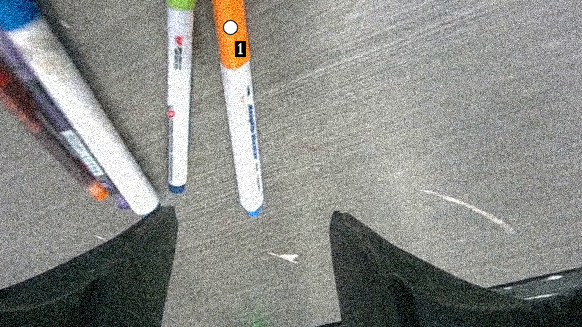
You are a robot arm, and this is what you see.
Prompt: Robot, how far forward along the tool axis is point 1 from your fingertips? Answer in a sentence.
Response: Looking down the gripper's axis, the fingertips are behind point 1 by 6.2 cm.

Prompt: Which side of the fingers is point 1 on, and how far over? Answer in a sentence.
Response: Laterally, point 1 lies away from the gripper tips by 0.8 cm to the left.

